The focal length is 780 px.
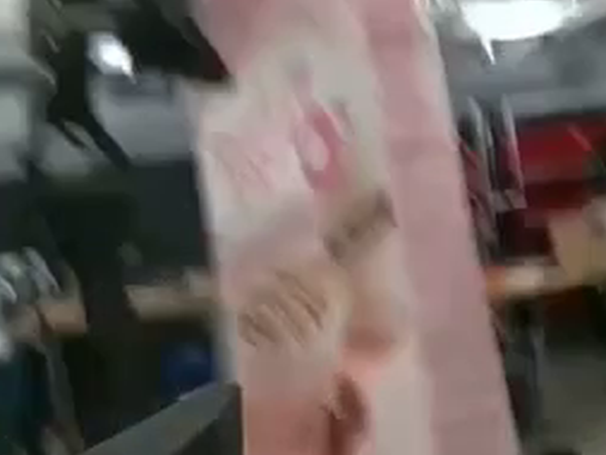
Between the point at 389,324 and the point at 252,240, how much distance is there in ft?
0.440

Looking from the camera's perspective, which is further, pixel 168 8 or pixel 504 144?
pixel 504 144

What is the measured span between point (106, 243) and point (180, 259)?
3.760 meters

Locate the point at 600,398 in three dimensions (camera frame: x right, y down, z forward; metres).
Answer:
(1.565, 0.900, 3.855)

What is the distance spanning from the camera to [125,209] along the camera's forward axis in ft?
2.495

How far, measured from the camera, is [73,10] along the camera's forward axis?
0.519 meters

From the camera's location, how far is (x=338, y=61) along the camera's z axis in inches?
14.70

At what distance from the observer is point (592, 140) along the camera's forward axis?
17.066 feet

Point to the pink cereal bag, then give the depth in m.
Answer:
(346, 276), 0.362 m

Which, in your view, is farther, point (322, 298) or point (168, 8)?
point (168, 8)

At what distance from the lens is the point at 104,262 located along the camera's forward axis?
0.749 metres

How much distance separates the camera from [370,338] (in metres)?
0.343

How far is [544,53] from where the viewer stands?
5.322 metres

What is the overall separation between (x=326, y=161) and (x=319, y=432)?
13.2cm

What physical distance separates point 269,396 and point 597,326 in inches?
197.90

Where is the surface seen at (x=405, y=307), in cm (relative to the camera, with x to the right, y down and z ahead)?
(4.4, 3.4, 32.2)

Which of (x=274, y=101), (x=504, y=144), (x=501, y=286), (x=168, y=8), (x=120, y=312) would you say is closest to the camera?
(x=274, y=101)

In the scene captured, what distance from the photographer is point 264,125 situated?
0.436 m
